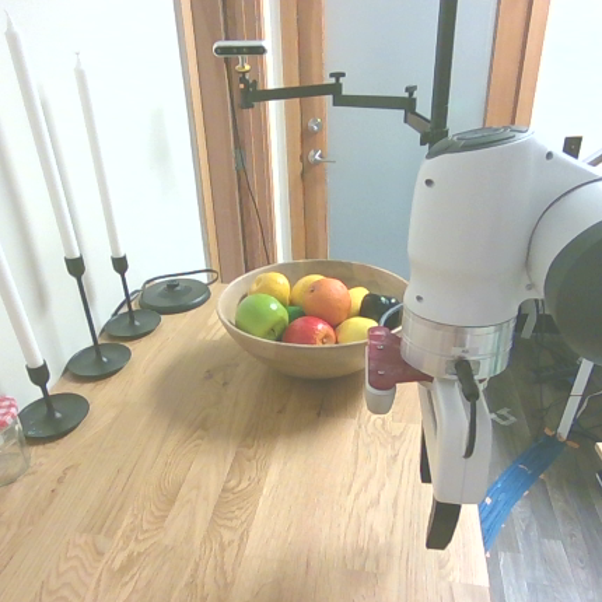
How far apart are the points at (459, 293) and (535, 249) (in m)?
0.057
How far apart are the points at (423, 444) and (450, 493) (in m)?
0.154
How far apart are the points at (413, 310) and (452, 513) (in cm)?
18.1
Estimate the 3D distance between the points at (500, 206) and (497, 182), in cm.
1.6
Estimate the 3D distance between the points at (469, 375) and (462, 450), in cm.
5.4
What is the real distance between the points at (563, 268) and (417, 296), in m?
0.110
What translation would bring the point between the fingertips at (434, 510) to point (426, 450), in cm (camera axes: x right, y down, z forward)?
-0.3, -5.5, 1.8
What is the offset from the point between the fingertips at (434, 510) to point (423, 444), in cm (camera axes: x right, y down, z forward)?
-0.7, -6.2, 1.5
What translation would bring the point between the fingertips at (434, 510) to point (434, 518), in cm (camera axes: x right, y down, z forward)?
-2.0, -1.3, -6.5
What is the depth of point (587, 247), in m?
0.319
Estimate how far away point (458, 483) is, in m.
0.402
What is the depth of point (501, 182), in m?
0.363
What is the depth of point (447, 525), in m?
0.481
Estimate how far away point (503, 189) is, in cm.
36.5
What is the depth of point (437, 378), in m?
0.440
